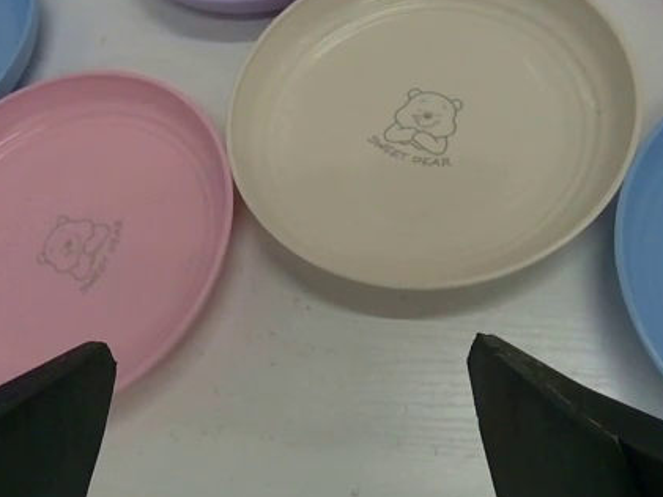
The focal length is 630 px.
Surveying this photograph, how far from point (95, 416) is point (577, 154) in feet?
0.85

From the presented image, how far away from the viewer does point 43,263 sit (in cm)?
33.6

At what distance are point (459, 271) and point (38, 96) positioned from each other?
265 millimetres

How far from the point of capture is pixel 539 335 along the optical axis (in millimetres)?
275

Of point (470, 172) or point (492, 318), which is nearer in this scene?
point (492, 318)

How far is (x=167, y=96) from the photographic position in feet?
1.14

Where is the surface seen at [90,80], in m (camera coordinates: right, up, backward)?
(-0.142, 0.099, -0.365)

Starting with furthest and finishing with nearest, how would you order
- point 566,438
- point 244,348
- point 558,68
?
1. point 558,68
2. point 244,348
3. point 566,438

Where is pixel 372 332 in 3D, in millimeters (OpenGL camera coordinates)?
(19, -39, -288)

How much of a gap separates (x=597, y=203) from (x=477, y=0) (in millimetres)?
148

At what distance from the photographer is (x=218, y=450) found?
0.911ft

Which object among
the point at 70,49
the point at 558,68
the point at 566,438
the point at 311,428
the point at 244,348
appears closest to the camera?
the point at 566,438

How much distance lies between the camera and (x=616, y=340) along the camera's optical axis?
0.27 meters

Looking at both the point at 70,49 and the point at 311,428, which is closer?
the point at 311,428

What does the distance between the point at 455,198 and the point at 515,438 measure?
203 millimetres

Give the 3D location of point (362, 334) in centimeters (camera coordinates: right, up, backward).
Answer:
(1.4, -4.0, -28.9)

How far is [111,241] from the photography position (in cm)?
33.4

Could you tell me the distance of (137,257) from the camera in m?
0.33

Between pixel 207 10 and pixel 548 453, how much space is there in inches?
14.43

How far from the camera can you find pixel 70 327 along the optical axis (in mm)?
317

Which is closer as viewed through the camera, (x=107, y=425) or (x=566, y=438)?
(x=566, y=438)

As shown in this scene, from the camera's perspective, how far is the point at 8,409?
3.83 inches

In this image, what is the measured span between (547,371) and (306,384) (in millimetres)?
180
